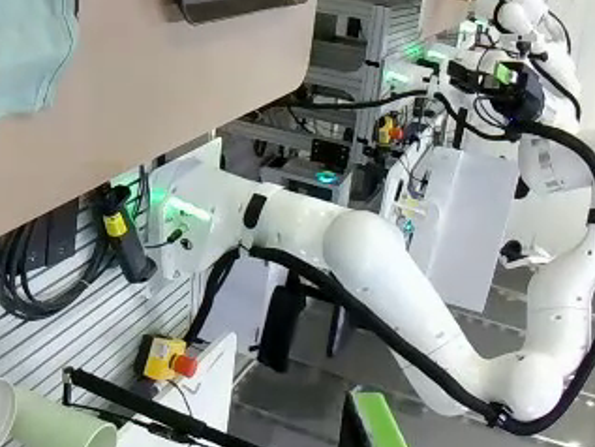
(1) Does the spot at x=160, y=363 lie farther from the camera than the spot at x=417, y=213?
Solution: No.
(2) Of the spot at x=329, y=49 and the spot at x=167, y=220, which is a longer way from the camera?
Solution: The spot at x=329, y=49.
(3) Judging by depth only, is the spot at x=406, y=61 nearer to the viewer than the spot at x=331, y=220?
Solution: No.
